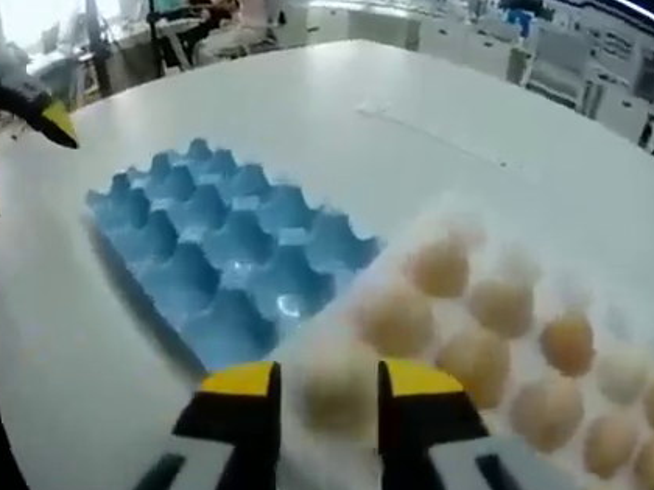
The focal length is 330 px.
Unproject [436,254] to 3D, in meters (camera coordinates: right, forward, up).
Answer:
(0.067, 0.194, -0.007)

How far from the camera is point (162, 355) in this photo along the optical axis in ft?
0.600

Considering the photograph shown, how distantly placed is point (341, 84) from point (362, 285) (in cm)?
49.9

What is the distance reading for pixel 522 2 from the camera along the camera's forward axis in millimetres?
3234

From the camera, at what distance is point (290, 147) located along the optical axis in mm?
378

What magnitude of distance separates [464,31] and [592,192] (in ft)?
8.083

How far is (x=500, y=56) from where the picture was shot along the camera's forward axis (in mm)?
1959

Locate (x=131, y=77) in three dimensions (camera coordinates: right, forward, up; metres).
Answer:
(-1.206, 1.539, 0.988)

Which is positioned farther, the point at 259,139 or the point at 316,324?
the point at 259,139

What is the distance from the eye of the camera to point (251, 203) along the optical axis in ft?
0.779

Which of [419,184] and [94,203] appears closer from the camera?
[94,203]

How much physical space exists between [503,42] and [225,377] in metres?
2.751

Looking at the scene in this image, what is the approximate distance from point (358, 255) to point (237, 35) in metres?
2.286

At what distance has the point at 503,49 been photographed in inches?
75.10

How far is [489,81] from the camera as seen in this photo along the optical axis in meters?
0.723

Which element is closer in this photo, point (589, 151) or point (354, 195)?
point (354, 195)

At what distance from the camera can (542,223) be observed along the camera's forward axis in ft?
0.970

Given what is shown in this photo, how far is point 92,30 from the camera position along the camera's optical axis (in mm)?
526

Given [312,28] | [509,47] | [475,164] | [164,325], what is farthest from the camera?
[312,28]

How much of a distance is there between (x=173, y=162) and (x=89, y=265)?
0.133m

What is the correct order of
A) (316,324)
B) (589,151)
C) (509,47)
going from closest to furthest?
(316,324) → (589,151) → (509,47)

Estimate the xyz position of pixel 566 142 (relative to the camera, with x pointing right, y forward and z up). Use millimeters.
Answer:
(454, 475, 180)

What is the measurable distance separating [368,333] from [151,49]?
2.079 metres
